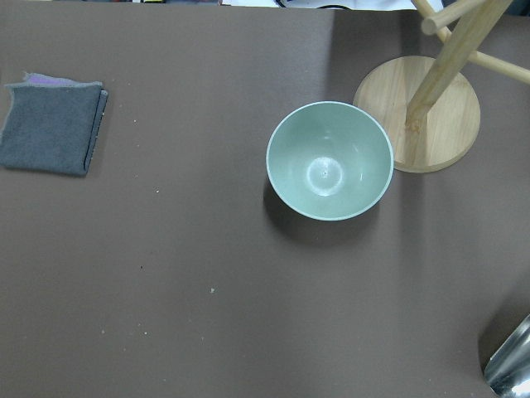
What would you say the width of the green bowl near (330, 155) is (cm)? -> approx. 13.5 cm
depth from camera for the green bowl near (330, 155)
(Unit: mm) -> approx. 457 mm
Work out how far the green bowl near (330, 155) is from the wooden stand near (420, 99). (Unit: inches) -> approx. 4.5 in
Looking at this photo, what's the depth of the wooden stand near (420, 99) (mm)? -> approx. 419 mm
